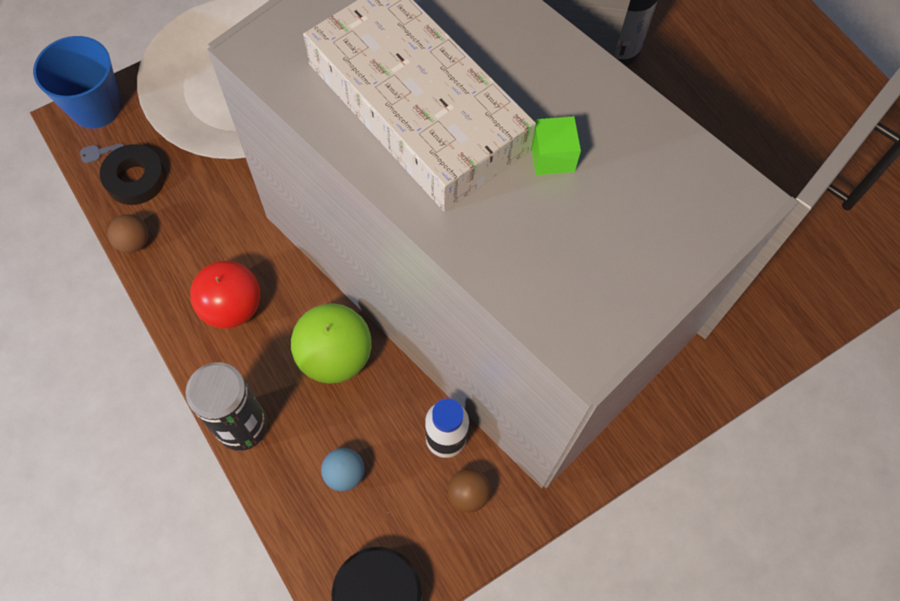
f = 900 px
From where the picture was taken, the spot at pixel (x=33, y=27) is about 205.5 cm away.
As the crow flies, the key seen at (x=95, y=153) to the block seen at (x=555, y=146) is 62.1 cm.
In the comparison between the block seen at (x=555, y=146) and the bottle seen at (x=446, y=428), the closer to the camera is the block.
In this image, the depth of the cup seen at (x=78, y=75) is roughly 106.9 cm.
